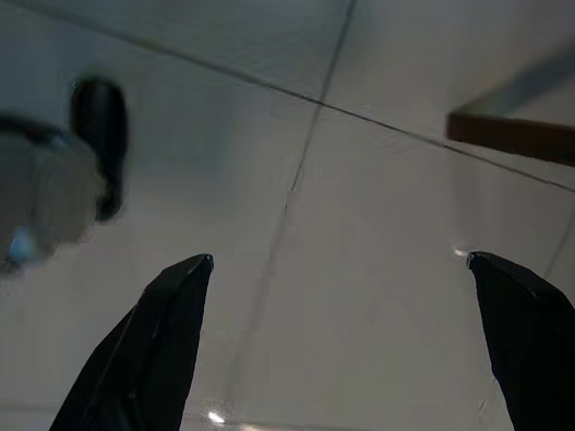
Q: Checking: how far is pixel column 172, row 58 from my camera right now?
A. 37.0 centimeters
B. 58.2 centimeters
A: B
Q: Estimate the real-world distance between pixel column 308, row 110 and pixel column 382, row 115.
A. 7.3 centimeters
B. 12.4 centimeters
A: B
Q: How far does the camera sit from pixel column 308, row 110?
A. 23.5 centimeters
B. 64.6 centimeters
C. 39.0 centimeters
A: B
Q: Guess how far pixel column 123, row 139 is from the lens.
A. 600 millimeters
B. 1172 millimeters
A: A
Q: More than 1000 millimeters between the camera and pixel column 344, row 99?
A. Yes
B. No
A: B
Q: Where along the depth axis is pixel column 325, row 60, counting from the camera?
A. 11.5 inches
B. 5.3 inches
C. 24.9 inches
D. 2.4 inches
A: C
